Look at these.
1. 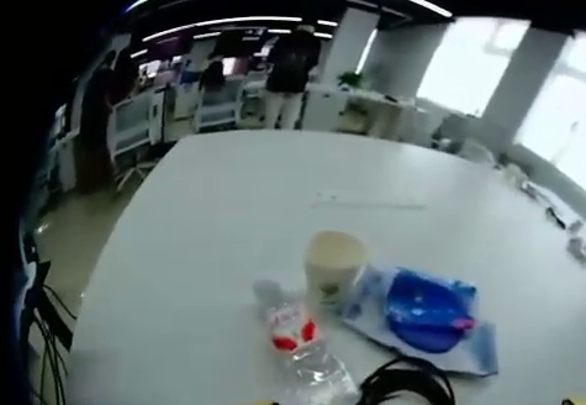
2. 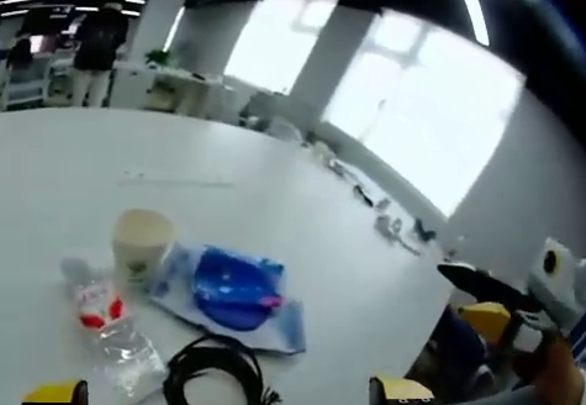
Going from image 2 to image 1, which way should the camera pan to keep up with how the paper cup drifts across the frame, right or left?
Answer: Right.
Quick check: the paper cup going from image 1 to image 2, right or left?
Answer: Left.
